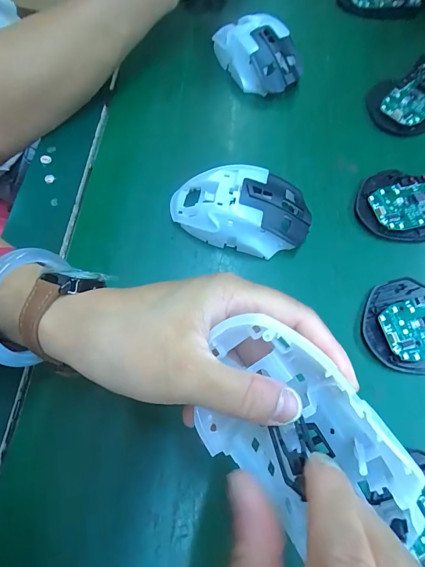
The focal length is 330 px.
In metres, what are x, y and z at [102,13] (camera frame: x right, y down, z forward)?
(-0.092, -0.227, 0.281)

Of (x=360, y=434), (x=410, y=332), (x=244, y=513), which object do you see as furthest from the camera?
(x=410, y=332)

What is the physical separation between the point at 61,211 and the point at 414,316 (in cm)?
30.5

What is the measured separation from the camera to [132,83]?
0.349 m

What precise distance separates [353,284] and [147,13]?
1.032 ft

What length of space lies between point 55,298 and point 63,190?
17.8 centimetres

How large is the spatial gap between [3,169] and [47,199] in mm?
265

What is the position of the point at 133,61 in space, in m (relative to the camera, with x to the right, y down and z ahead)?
(-0.080, -0.224, 0.338)

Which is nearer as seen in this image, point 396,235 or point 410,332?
point 410,332

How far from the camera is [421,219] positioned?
0.964 ft

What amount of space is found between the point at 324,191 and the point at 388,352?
0.149 m

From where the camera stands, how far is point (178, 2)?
1.110ft

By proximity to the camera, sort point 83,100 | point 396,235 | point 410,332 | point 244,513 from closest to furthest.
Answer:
point 244,513
point 410,332
point 396,235
point 83,100

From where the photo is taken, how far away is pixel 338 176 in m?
0.311

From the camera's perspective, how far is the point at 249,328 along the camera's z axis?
0.154 m

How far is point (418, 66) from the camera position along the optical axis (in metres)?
0.364

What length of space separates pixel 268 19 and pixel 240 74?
0.062 meters

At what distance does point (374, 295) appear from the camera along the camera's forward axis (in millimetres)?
273

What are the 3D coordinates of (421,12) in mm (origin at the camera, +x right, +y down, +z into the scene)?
(261, -339, 417)

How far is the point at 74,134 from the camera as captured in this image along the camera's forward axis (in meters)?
0.324

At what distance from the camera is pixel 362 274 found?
28.2cm

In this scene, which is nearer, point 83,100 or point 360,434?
point 360,434

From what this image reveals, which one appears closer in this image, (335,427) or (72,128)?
(335,427)
